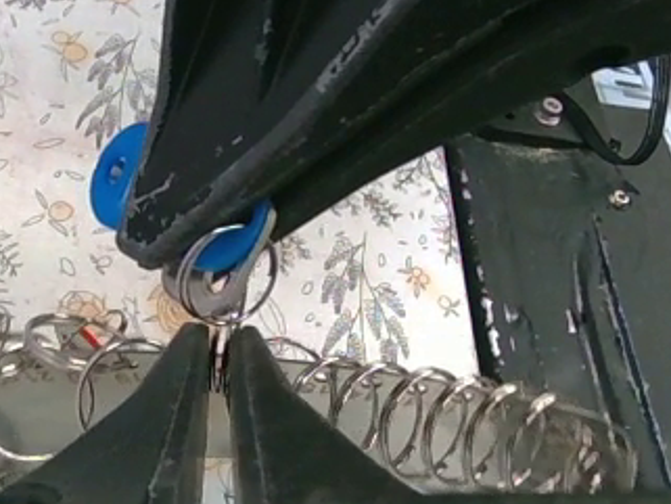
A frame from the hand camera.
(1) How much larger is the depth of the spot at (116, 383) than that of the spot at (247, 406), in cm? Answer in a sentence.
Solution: The depth offset of the spot at (116, 383) relative to the spot at (247, 406) is 17.3 centimetres.
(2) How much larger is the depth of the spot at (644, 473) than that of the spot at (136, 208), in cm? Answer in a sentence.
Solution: The depth offset of the spot at (644, 473) relative to the spot at (136, 208) is 17.8 centimetres.
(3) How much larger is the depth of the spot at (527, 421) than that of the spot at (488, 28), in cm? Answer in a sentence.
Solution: The depth offset of the spot at (527, 421) relative to the spot at (488, 28) is 20.3 centimetres.
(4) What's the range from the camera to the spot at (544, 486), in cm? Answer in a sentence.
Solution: In camera coordinates, the spot at (544, 486) has a depth of 30.2 centimetres.
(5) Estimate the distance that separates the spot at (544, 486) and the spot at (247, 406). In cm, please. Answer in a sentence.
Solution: Taking depth into account, the spot at (544, 486) and the spot at (247, 406) are 22.6 centimetres apart.
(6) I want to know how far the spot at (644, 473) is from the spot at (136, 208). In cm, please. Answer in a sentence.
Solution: Measured point to point, the spot at (644, 473) and the spot at (136, 208) are 24.8 centimetres apart.
